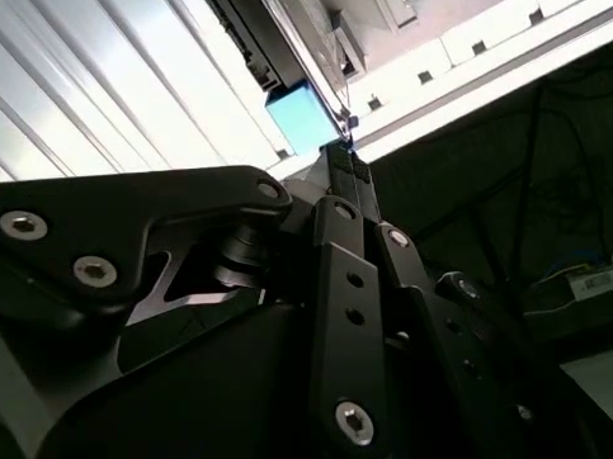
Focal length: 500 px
How far back from the lens is the point at (612,252)?
The point at (612,252) sits about 1.44 m away.
Distance between the point at (92,110) and the point at (533,105) please
approx 1.11 m
Which is closest to the camera between the point at (581,317) and the point at (92,110)?
The closer one is the point at (92,110).
What's the camera's distance to the point at (509,223)?
Close to 1.40 m.
please estimate depth for the point at (366,450)
The depth is 0.06 m.
Would the point at (533,105) be more than 0.59 m from the camera in this shot? Answer yes or no.
yes
Give me the direct distance from the point at (366,450) to the point at (612,252).
My estimate is 1.63 m.
